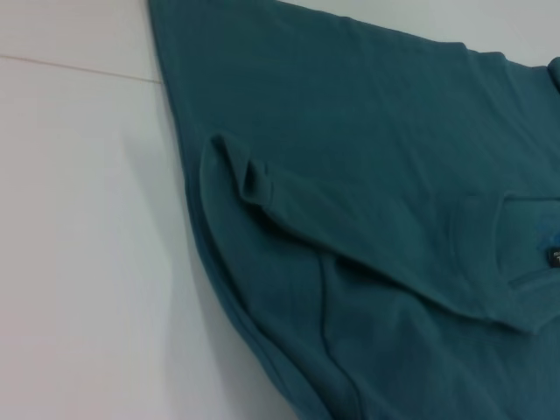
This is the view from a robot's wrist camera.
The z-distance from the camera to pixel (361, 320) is 28 centimetres.
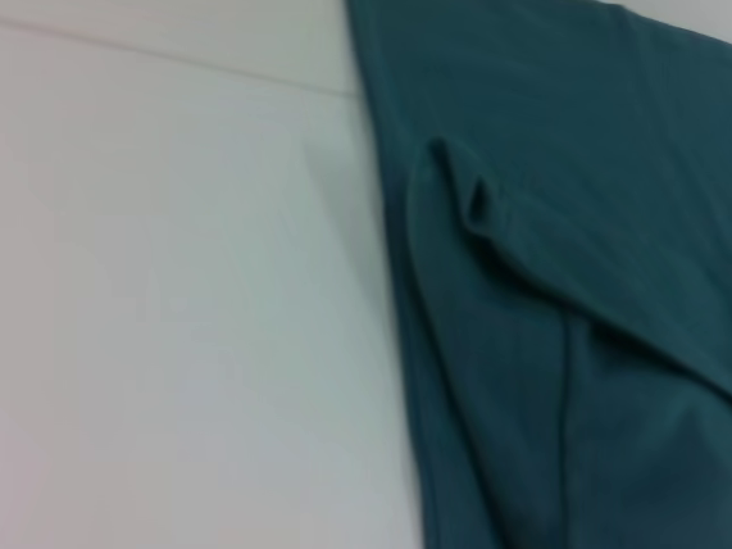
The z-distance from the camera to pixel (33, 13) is 31 centimetres.
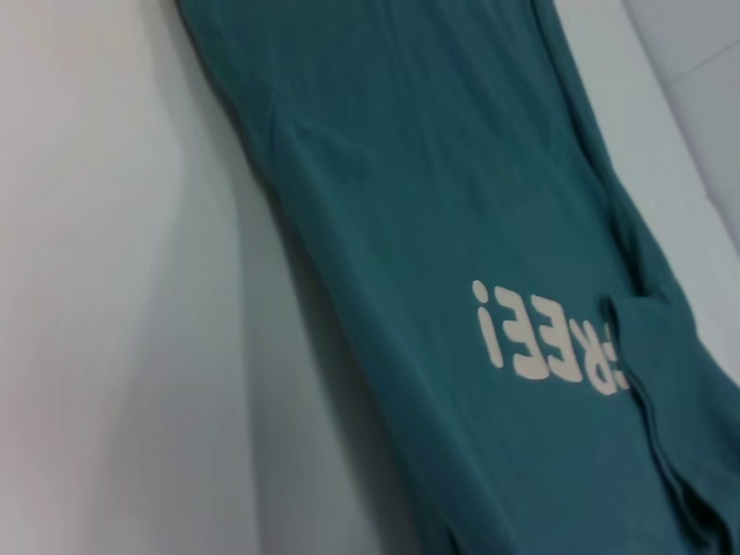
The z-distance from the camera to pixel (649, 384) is 47 centimetres.
